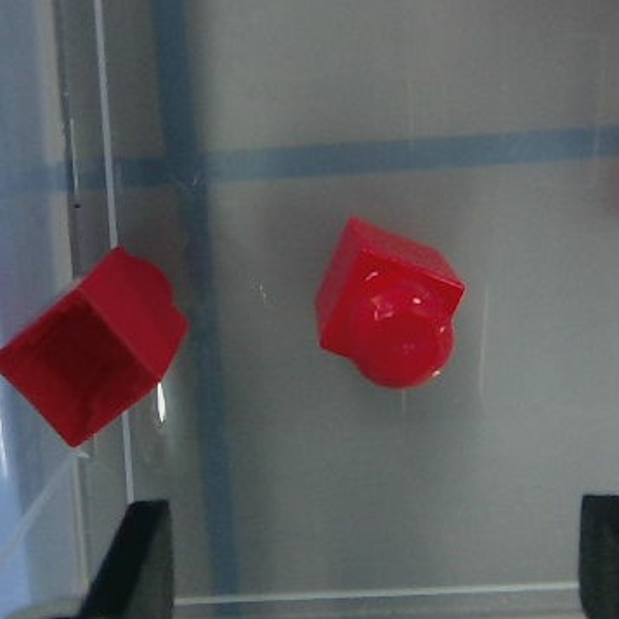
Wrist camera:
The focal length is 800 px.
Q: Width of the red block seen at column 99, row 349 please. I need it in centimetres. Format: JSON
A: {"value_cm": 3}
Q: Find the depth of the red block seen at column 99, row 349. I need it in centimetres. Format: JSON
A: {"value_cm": 20}
